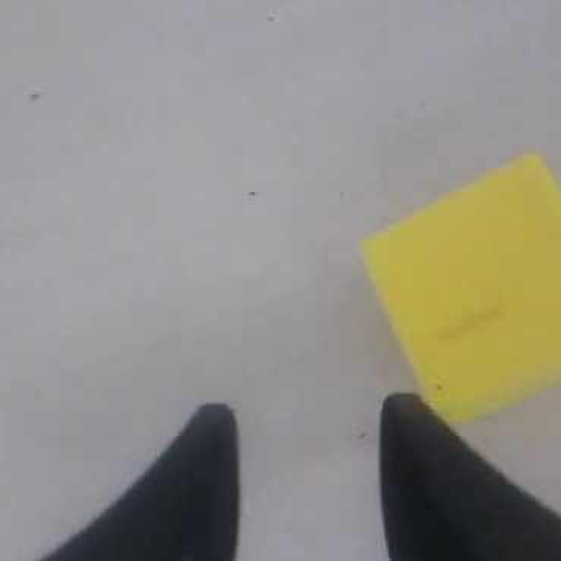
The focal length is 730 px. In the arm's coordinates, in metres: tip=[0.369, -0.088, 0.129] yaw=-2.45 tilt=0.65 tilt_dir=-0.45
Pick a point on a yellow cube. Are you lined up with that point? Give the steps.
Yellow cube: pixel (497, 293)
Going straight down, the gripper lands at: (411, 478)
Gap right in the image ≈ 0.033 m
Gap up in the image ≈ 0.056 m
Image right, in the arm's axes = (cos(yaw), sin(yaw)) = (cos(-2.45), sin(-2.45)) = (-0.770, -0.638)
Image up, in the arm's axes = (-sin(yaw), cos(yaw)) = (0.638, -0.770)
Move = gap right × image right + gap up × image up = 0.033 × (-0.770, -0.638) + 0.056 × (0.638, -0.770) = (0.010, -0.064) m
Goal = tip + move = (0.369, -0.088) + (0.010, -0.064) = (0.379, -0.152) m
Length of the move = √(0.010² + (-0.064)²) = 0.065 m
Lined up (within 0.02 m)? 0.065 ≥ 0.02, so no
